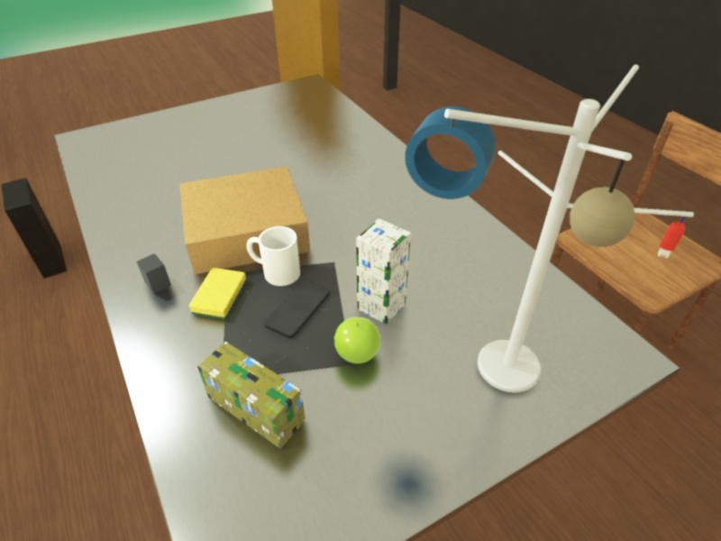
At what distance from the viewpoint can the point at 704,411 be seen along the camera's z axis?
193.6 centimetres

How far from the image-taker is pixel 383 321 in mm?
1033

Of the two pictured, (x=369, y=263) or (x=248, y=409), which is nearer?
(x=248, y=409)

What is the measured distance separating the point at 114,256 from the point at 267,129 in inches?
24.91

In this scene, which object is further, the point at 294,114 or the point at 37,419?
the point at 37,419

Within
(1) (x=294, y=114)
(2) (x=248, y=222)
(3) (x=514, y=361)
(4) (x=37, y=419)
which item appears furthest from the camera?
(4) (x=37, y=419)

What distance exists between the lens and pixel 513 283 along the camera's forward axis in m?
1.12

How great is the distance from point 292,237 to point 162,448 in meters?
0.47

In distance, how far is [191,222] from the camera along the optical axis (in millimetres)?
1133

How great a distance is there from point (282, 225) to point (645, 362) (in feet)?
2.46

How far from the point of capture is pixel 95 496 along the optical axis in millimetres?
1719

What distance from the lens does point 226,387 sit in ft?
2.71

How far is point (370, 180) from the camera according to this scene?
1.40 m

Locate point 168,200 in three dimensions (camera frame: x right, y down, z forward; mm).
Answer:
(-485, -176, 1337)

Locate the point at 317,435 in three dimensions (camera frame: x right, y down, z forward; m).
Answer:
(-0.070, 0.268, 0.864)

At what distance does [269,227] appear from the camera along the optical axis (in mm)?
1119

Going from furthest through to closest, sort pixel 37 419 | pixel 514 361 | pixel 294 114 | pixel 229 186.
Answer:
pixel 37 419, pixel 294 114, pixel 229 186, pixel 514 361

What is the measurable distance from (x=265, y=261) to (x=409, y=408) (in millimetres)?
415

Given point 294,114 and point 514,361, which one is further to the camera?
point 294,114

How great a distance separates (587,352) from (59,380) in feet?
6.31

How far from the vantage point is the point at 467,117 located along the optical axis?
58.5cm

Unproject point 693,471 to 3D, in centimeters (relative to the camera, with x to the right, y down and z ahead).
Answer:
(111.4, 67.1, 177.2)

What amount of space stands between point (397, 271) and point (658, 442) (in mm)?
1441
